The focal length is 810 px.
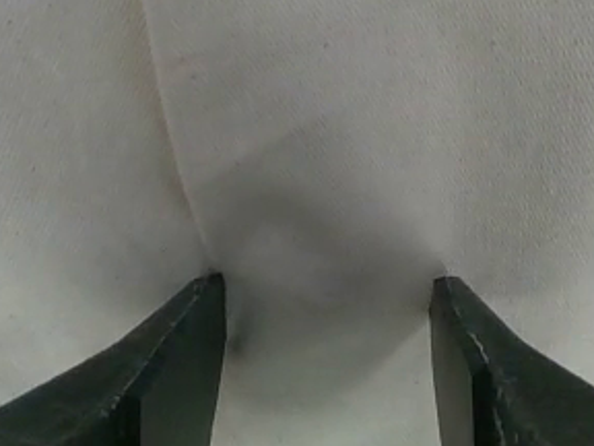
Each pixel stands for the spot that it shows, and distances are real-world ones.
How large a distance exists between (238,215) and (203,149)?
0.56 inches

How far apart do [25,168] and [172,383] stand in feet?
0.170

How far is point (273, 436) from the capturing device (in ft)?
0.564

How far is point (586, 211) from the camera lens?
0.544 ft

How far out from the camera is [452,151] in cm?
15.2

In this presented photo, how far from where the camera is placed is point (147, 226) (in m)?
0.144

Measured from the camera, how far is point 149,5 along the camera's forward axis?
12.8 cm

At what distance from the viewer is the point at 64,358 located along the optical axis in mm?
152

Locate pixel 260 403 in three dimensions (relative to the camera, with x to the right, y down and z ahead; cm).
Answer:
(-0.7, 3.7, 16.7)

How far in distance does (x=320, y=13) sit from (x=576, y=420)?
0.265ft

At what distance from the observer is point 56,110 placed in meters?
0.132

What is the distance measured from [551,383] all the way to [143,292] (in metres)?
0.082

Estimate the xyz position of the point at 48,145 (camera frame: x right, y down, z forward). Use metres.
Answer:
(-0.040, -0.013, 0.134)

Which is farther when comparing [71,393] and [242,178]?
[242,178]

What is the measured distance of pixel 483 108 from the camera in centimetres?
14.9

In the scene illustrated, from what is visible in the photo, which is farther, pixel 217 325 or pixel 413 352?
pixel 413 352

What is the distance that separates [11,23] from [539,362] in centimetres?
9.1

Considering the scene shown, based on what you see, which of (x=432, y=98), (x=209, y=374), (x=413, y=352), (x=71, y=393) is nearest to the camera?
(x=71, y=393)

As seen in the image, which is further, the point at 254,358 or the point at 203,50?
the point at 254,358

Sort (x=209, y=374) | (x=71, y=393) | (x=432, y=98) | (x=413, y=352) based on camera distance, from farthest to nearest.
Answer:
(x=413, y=352), (x=432, y=98), (x=209, y=374), (x=71, y=393)

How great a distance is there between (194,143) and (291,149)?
0.017 m

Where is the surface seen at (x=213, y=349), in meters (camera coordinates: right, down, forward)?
(-0.013, 0.020, 0.128)

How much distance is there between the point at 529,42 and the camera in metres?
0.145
